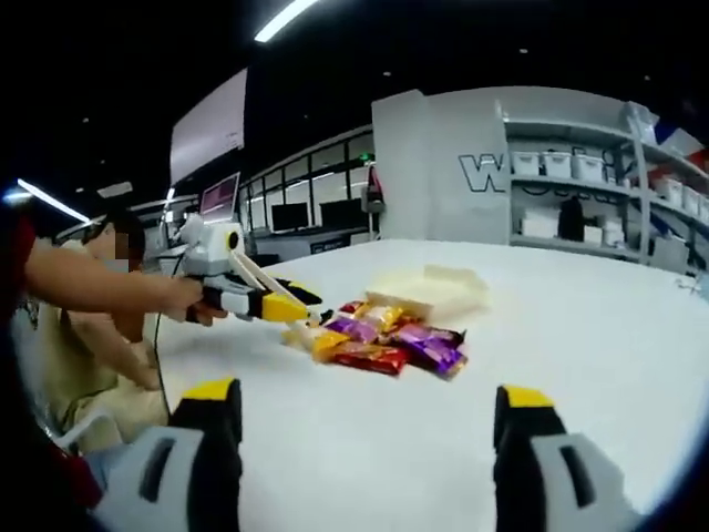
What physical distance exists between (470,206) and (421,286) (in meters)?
2.331

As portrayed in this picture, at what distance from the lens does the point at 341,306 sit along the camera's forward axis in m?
0.366

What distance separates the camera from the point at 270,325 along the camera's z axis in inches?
12.84

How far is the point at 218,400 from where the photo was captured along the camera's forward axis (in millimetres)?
76

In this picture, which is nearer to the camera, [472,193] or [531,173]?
[531,173]

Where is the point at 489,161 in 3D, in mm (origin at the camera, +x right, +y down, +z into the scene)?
(1358, -1303, 2068)

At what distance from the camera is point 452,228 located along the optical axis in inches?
99.22

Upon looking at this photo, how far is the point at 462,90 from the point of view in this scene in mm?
1918

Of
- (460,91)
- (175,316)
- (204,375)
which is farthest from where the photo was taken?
(460,91)

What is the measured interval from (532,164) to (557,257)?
1.402 m

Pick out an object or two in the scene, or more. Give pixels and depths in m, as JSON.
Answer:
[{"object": "container", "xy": [441, 290], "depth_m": 0.408}]

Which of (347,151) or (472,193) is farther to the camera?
(347,151)

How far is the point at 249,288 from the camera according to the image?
0.763 ft

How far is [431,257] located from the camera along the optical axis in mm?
736

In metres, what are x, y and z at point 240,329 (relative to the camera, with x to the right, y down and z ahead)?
(-0.189, 0.076, 0.314)

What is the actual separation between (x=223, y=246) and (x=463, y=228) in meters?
2.617

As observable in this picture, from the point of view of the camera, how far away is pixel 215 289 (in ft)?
0.711

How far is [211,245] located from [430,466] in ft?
0.959
